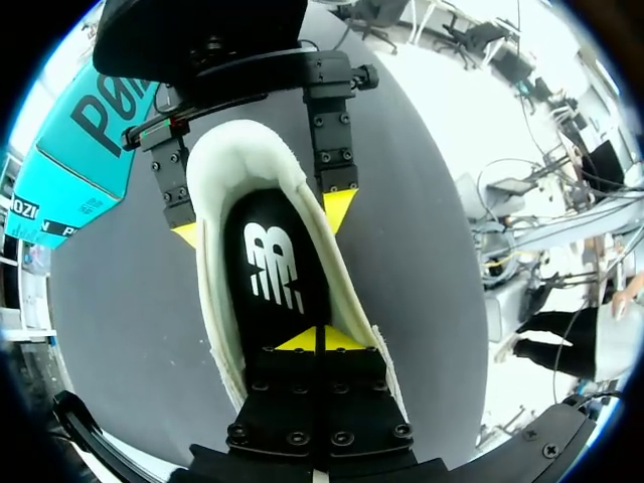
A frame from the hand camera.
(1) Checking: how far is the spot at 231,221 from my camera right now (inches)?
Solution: about 5.1 inches
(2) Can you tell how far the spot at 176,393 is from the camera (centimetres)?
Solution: about 13.8 centimetres
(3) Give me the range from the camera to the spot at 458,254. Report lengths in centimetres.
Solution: about 18.5 centimetres
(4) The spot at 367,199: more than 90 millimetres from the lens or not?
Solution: yes
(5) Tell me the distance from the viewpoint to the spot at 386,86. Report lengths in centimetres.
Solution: about 22.4 centimetres
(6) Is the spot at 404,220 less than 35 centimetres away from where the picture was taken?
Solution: yes
